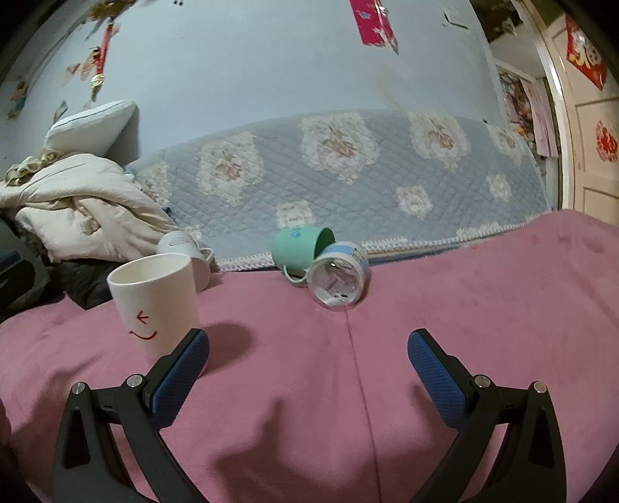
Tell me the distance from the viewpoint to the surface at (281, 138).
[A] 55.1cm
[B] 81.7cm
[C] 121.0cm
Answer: A
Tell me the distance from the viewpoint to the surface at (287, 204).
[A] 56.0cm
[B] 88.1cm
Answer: A
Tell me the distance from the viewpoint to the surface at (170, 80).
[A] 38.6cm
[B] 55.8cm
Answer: B
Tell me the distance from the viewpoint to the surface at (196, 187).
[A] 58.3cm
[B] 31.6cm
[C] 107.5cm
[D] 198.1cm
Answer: A
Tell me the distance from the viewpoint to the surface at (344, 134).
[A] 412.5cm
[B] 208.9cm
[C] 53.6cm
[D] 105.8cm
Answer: C
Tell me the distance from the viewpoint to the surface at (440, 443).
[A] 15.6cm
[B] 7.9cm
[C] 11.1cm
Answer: C
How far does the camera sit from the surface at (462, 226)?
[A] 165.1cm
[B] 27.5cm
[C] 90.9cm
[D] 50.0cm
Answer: D
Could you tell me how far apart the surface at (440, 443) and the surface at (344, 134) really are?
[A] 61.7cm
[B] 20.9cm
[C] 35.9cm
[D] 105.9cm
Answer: A
